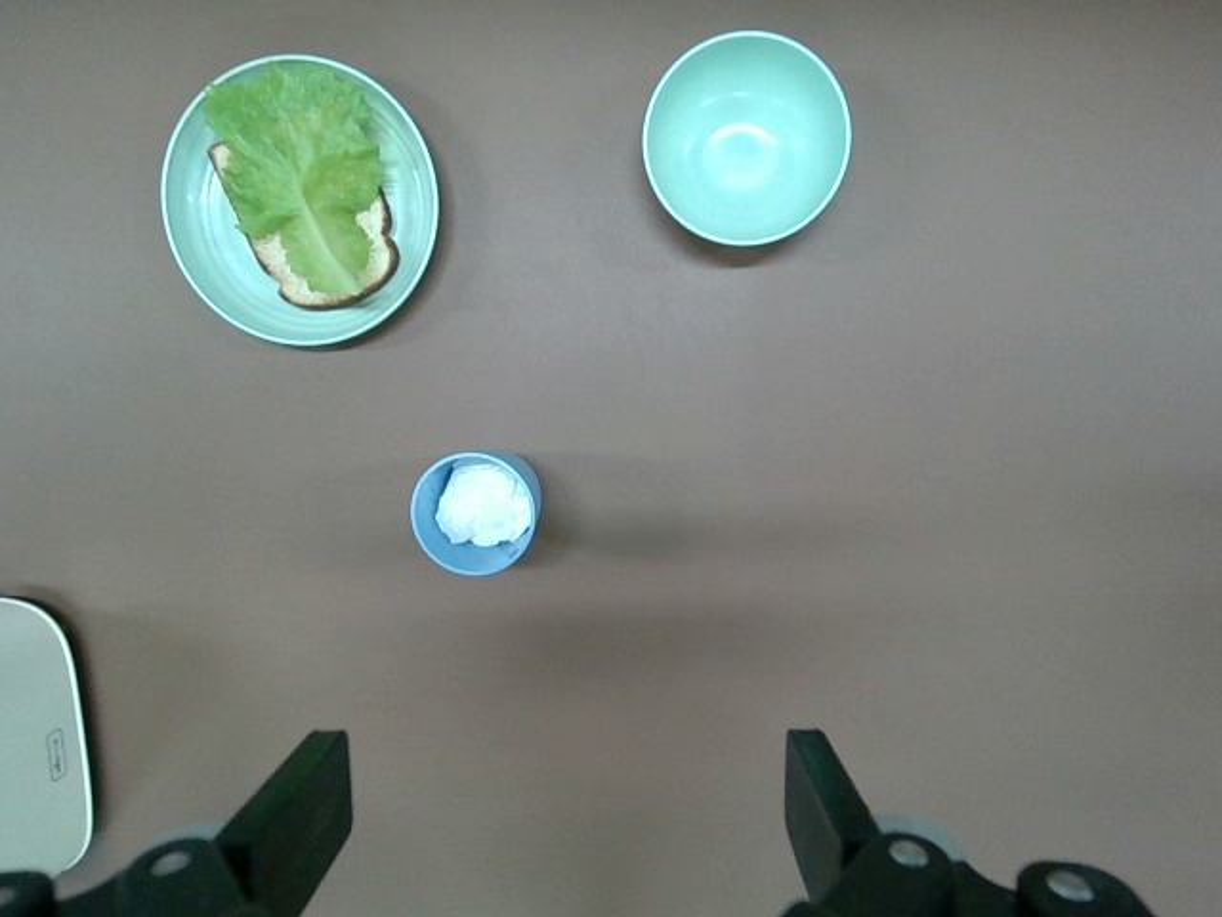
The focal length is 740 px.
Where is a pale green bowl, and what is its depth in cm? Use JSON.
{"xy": [749, 128], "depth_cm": 51.6}
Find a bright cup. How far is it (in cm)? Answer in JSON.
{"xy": [461, 558], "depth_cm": 49.5}
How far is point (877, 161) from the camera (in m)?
0.522
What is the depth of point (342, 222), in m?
0.517
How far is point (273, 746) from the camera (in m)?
0.595
